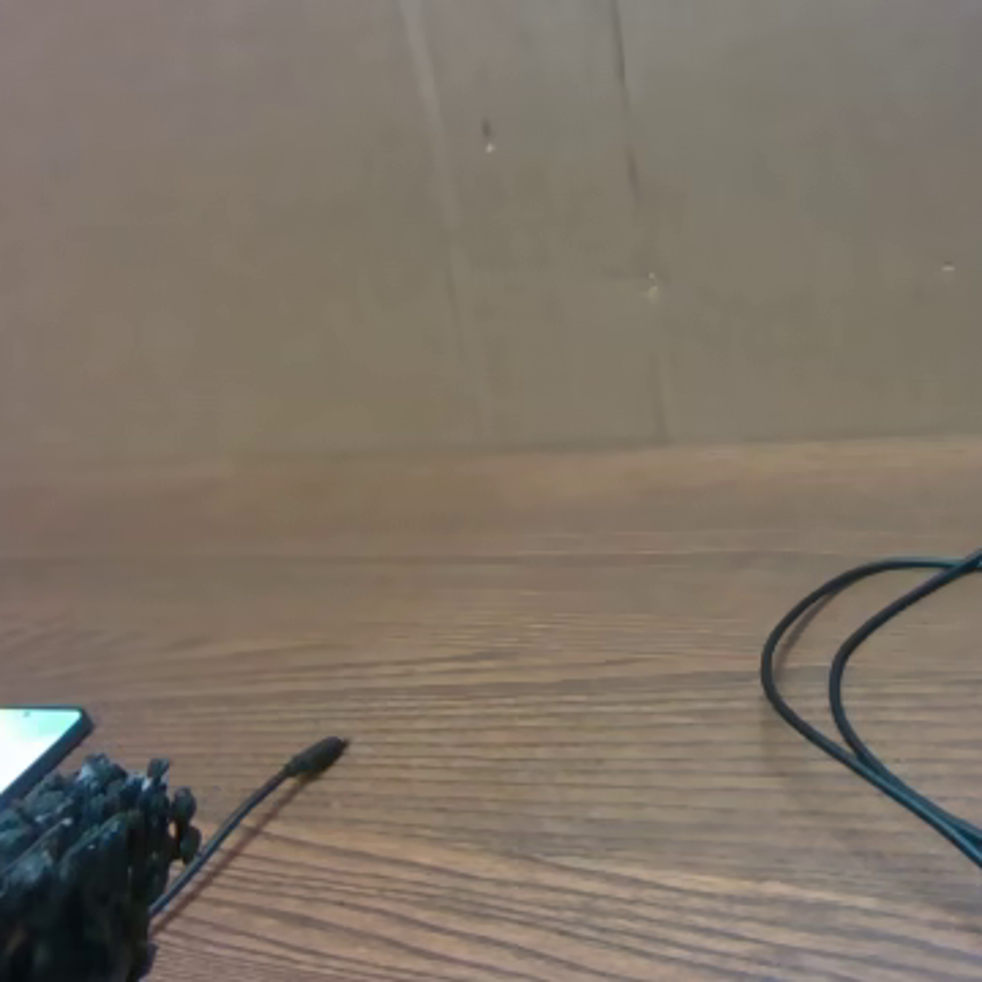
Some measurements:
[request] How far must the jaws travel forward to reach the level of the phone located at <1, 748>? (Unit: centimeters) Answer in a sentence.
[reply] For the fingertips to be even with the phone located at <1, 748>, the arm must advance 26.0 centimeters.
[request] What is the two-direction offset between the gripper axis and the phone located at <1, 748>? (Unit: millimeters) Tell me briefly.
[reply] You'd move 291 millimeters to the left and 220 millimeters down.
